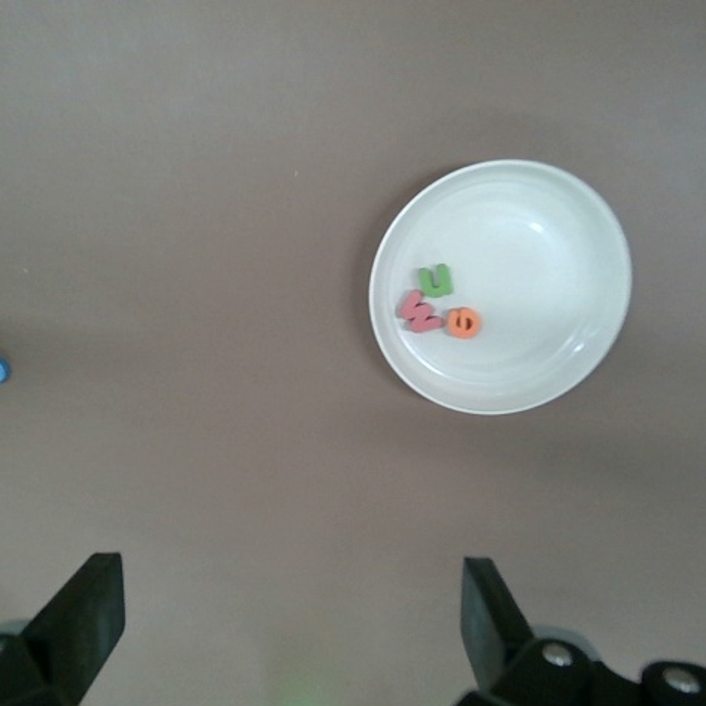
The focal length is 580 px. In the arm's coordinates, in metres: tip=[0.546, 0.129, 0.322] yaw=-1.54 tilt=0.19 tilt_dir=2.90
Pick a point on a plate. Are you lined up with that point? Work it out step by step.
Plate: pixel (571, 225)
Going straight down, the gripper lands at: (338, 314)
Error right in the picture ≈ 0.177 m
Error up in the picture ≈ 0.073 m
Picture right, in the arm's axes = (cos(yaw), sin(yaw)) = (cos(-1.54), sin(-1.54)) = (0.031, -1.000)
Picture up, in the arm's axes = (-sin(yaw), cos(yaw)) = (1.000, 0.031)
Move = error right · picture right + error up · picture up = 0.177 · (0.031, -1.000) + 0.073 · (1.000, 0.031) = (0.078, -0.175) m
Goal = tip + move = (0.546, 0.129) + (0.078, -0.175) = (0.624, -0.046) m
Length of the move = √(0.078² + (-0.175)²) = 0.192 m
Lined up (within 0.02 m)? 0.192 ≥ 0.02, so no
